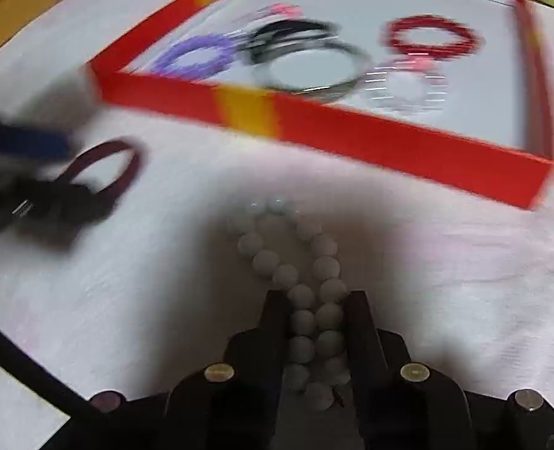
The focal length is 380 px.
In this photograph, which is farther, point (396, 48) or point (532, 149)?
point (396, 48)

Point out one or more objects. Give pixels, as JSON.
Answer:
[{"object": "white bead bracelet", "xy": [305, 299]}]

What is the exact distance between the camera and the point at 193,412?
0.224 ft

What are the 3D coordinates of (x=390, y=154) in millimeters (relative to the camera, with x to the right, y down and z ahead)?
(48, -30, 152)

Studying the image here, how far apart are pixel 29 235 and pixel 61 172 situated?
4.1 centimetres

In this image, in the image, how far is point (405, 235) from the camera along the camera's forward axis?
14.0 cm

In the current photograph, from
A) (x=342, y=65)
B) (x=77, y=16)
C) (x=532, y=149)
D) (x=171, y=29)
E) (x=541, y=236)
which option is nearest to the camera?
(x=541, y=236)

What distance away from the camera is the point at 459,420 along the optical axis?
0.060 metres

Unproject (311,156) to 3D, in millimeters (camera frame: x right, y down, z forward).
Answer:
(16, -32, 171)

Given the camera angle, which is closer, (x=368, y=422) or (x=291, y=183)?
(x=368, y=422)

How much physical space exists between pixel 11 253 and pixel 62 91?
15.0 cm

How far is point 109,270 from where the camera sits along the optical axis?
0.151 metres

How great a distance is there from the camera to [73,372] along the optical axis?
0.129 m

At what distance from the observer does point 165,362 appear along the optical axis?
12.6 cm

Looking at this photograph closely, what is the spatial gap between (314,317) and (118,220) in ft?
0.338

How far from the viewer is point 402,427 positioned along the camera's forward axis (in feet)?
0.222

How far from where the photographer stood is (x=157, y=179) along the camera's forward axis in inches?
6.95

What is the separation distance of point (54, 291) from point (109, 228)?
0.134 ft
